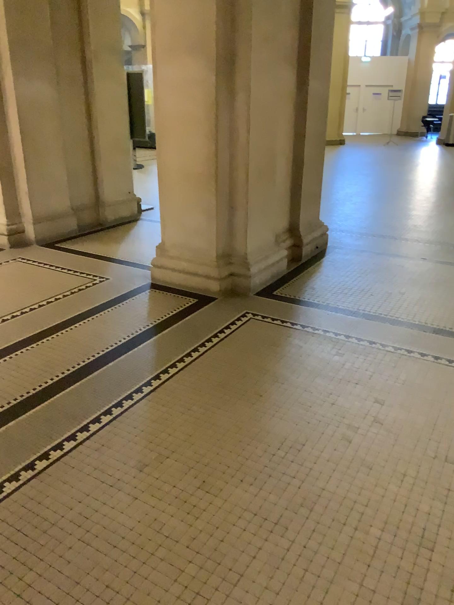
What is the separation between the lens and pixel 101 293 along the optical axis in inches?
161

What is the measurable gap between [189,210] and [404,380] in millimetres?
2138

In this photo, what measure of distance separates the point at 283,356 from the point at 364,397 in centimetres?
59

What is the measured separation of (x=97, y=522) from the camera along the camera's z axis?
74.2 inches

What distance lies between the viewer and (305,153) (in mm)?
4523

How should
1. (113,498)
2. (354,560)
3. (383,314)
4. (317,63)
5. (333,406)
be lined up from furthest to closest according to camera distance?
(317,63)
(383,314)
(333,406)
(113,498)
(354,560)

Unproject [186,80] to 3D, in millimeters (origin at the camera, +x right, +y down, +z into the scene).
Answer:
(-291, -1599, 3725)

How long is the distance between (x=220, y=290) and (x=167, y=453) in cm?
199

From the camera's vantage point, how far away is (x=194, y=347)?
3225mm

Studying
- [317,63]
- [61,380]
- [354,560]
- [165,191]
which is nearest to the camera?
[354,560]

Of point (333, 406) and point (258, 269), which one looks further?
point (258, 269)

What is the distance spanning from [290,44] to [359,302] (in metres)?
2.13

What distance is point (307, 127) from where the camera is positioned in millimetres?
4523

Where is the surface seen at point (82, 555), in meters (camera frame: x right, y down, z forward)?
(-0.50, 0.90, 1.75)

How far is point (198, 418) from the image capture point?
2520 millimetres

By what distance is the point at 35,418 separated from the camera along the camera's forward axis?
2502mm

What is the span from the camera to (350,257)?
16.2 ft

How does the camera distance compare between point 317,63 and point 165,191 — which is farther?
point 317,63

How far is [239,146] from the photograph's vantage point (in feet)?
12.7

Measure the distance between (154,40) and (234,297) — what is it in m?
2.05

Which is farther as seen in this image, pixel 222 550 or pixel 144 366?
pixel 144 366

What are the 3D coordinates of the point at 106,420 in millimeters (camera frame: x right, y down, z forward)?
(-593, 619, 2490)

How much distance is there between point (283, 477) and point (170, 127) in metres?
2.84
